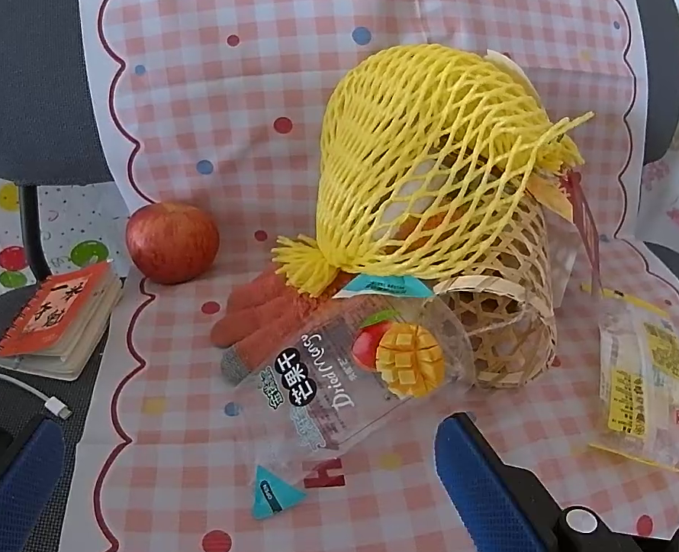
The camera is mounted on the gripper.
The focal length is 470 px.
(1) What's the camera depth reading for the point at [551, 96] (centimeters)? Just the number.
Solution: 42.3
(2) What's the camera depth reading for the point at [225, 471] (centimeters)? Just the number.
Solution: 24.5
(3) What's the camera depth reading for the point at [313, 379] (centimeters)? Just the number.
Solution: 25.9
